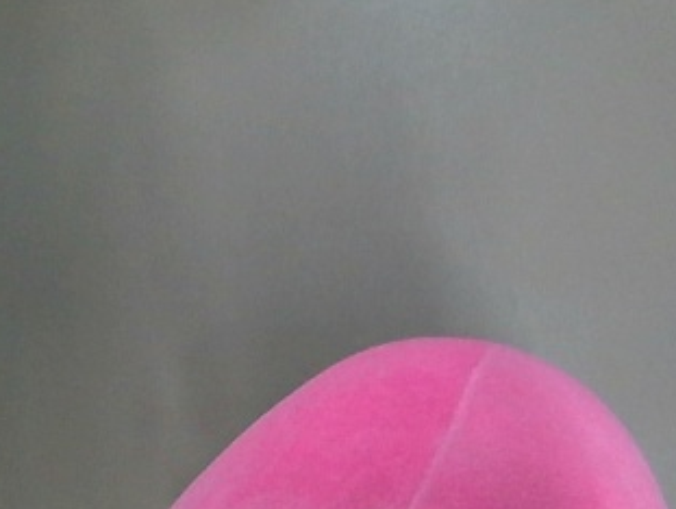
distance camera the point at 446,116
0.428 metres.
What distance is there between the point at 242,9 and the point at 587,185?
That's roughly 0.201 metres.
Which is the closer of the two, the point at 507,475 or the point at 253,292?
The point at 507,475, by the look of it.
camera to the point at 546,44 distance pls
I'd say 0.433 metres.
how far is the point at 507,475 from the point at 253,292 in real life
About 0.243 metres apart.
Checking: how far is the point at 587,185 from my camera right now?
Depth: 0.408 metres.
